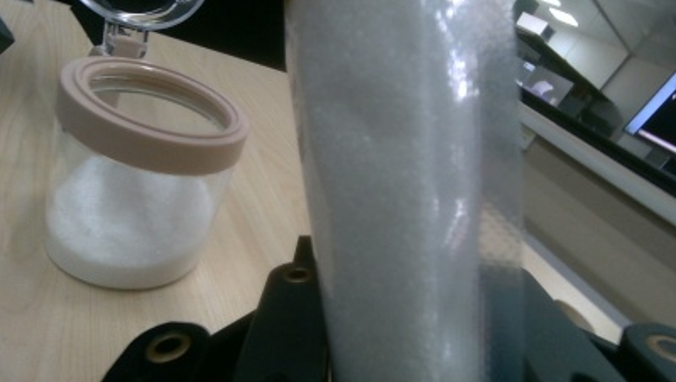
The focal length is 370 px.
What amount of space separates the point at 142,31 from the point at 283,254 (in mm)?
156

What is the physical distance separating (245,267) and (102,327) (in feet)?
0.27

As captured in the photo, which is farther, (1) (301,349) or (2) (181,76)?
(2) (181,76)

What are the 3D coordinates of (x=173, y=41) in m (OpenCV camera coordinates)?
(-0.229, -0.208, 0.511)

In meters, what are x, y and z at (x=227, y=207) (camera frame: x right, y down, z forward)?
(-0.082, 0.012, 0.272)

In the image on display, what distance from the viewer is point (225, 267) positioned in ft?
0.73

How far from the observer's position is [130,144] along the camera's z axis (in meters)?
0.14

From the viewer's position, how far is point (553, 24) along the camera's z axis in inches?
103.57

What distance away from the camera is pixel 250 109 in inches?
17.16

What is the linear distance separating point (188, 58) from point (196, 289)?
1.242 feet

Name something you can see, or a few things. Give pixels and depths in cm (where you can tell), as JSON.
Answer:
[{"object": "jar", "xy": [139, 198], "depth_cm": 15.6}, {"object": "bag", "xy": [409, 173]}]

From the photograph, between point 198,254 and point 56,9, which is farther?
point 56,9

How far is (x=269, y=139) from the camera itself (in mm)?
393

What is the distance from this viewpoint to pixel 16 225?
188mm

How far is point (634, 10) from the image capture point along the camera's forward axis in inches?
92.07

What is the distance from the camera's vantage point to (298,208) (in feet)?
1.02

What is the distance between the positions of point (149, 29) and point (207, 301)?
0.15 m

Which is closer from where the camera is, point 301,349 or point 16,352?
point 301,349
